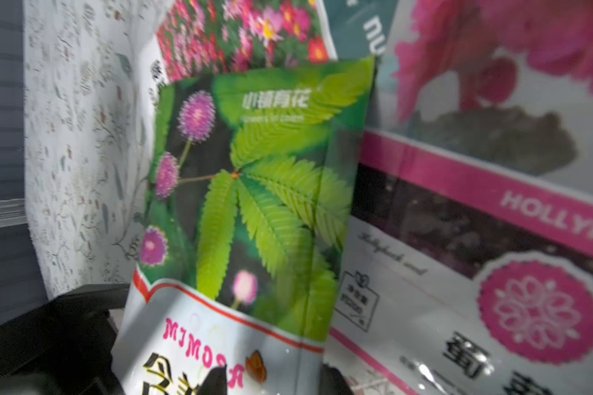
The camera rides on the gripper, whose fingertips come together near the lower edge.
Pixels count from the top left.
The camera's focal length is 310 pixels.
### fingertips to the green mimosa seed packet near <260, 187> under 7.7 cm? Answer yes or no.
yes

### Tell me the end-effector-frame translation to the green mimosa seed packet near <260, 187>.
left 0.7 cm, up 4.8 cm and forward 3.3 cm

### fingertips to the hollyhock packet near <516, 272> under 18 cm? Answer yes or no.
yes

